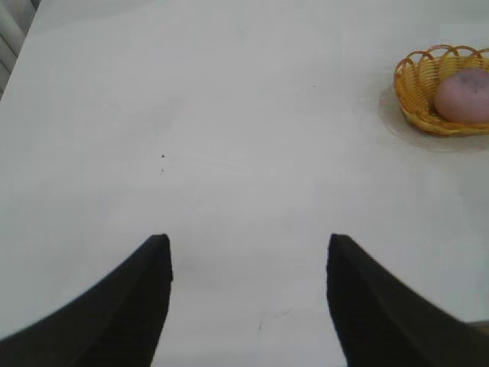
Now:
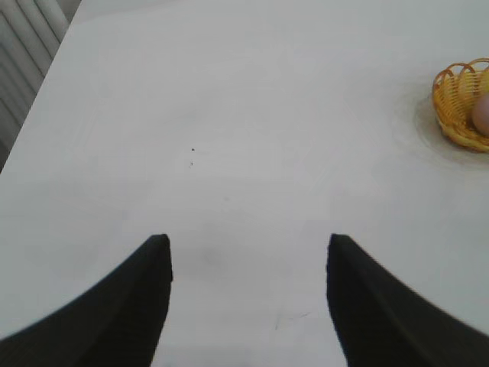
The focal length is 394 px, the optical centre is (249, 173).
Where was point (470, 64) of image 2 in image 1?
[428, 51]
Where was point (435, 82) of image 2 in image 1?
[397, 72]
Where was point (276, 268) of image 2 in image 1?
[256, 268]
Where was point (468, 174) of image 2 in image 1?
[434, 159]
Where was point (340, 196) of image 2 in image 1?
[313, 190]
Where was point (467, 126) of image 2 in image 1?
[430, 112]
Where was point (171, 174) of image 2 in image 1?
[143, 182]
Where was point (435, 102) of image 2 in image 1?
[397, 91]
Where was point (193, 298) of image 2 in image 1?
[175, 306]
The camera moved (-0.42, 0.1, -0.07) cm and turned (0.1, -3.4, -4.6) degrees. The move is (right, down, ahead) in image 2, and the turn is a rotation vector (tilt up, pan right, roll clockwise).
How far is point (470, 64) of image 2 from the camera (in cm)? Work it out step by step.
Match in image 1: (428, 51)
Lens distortion: small
Corrected for the turn = (428, 51) rotated by (-0.1, 3.4, 4.6) degrees = (466, 64)
Shift in x = 466 − 470 = -4 px, too small to triangulate
Estimated depth ≈ 46.0 cm
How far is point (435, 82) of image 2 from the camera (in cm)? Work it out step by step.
Match in image 1: (397, 72)
Lens distortion: small
Corrected for the turn = (397, 72) rotated by (-0.1, 3.4, 4.6) degrees = (432, 84)
Shift in x = 432 − 435 = -3 px, too small to triangulate
Estimated depth ≈ 42.4 cm
